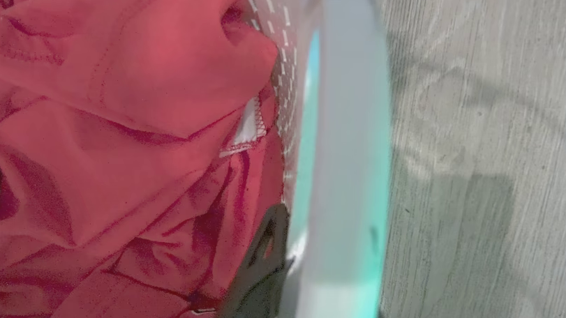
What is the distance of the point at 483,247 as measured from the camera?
0.204m

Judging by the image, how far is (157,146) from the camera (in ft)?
0.460

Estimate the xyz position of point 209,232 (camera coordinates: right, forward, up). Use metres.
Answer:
(-0.036, 0.168, -0.036)

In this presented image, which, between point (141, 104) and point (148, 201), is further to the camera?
point (148, 201)

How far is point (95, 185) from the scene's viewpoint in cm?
13.9

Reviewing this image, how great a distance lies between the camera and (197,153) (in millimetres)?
142

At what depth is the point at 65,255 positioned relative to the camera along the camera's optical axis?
0.156 metres

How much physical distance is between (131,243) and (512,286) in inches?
8.59

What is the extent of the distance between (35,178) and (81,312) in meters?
0.061

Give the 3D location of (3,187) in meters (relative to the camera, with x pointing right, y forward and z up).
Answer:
(-0.123, 0.152, -0.013)

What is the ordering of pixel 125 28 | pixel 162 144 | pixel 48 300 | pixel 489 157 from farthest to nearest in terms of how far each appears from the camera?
pixel 489 157
pixel 48 300
pixel 162 144
pixel 125 28

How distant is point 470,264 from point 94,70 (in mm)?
221

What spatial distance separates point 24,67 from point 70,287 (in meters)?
0.101

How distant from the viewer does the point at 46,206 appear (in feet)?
0.477

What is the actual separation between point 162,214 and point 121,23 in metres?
0.081

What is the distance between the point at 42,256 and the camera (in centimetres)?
15.6

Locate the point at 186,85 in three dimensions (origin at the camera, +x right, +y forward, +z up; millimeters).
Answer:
(-35, 125, 27)

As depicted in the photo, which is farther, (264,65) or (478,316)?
(478,316)

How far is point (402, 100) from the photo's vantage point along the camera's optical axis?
20.3 centimetres

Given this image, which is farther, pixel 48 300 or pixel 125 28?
pixel 48 300

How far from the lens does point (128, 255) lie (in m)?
0.163

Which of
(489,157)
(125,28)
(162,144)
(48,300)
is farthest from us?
(489,157)

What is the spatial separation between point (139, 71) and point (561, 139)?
226 mm
